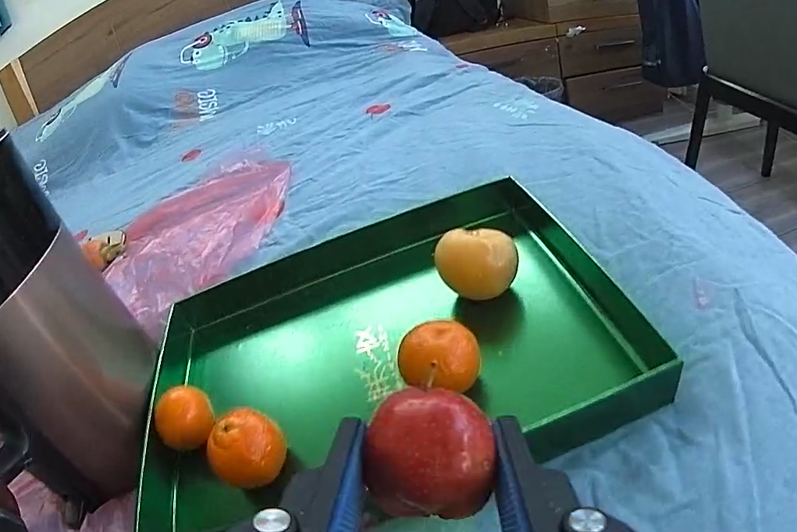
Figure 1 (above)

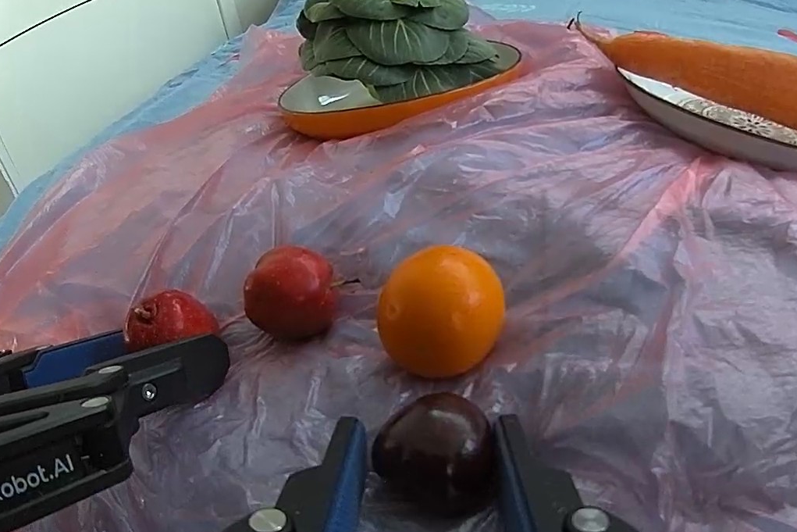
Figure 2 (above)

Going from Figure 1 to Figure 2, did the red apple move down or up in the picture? up
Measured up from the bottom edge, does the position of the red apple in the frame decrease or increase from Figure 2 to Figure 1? decrease
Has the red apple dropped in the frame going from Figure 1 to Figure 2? no
